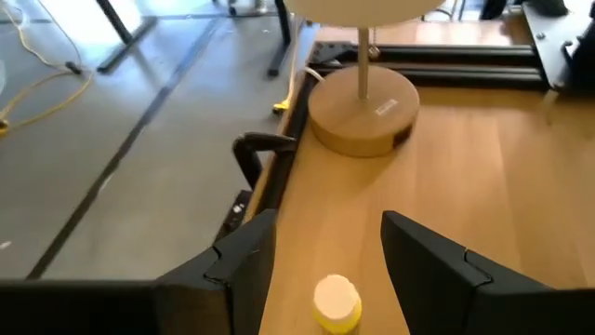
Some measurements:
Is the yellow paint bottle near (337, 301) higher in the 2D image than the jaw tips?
no

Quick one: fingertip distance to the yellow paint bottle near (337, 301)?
around 99mm

